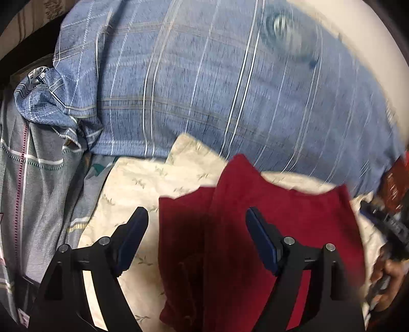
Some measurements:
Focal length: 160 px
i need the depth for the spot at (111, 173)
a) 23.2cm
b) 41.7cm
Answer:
a
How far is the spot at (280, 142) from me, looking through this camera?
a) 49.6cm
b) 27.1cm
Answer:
b
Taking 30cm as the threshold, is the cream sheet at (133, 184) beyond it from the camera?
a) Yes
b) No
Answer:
b
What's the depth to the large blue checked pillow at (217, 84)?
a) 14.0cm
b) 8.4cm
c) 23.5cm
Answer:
c
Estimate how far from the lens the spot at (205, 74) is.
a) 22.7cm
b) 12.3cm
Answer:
a
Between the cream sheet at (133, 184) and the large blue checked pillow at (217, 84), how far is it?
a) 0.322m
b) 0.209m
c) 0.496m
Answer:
b
